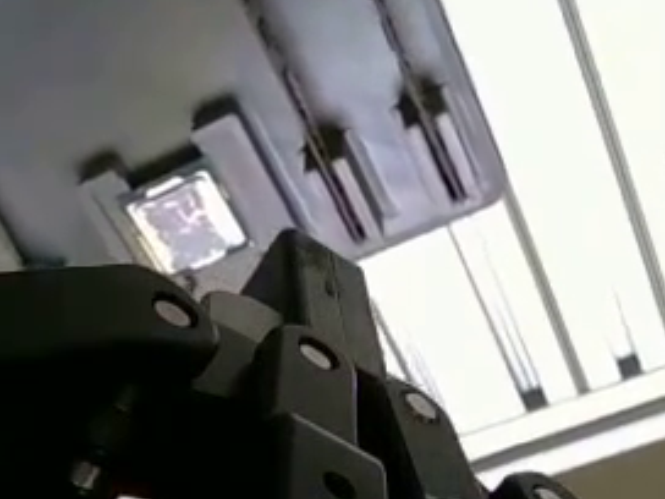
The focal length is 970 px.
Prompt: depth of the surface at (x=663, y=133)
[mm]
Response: About 348mm

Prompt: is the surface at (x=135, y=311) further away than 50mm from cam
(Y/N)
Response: Y

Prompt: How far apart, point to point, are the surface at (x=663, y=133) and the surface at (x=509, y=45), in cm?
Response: About 6.5cm

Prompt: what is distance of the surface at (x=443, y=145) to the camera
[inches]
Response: About 12.7in

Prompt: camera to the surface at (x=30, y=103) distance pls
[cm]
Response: About 33.0cm

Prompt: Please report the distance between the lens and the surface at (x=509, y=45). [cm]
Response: About 33.2cm

